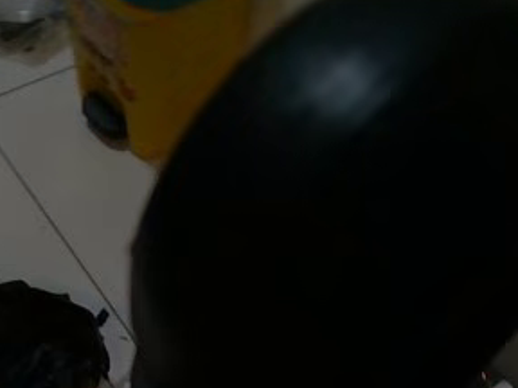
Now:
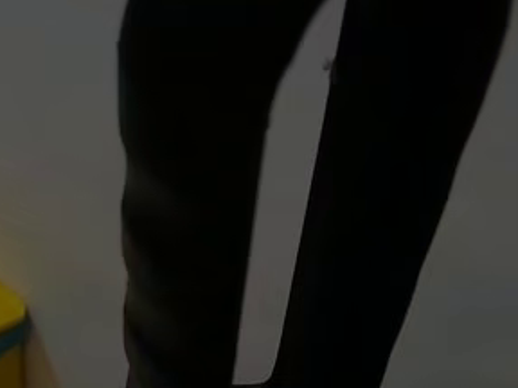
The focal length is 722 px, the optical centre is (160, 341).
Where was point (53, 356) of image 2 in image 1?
out of view
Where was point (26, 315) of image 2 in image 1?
out of view
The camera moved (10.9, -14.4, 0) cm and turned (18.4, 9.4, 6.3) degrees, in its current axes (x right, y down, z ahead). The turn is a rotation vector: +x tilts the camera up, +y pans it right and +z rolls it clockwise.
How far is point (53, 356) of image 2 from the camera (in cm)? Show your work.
In image 1: out of view, so can't triangulate
Estimated depth ≈ 91.4 cm
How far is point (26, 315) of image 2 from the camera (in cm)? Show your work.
In image 1: out of view, so can't triangulate
Estimated depth ≈ 89.7 cm
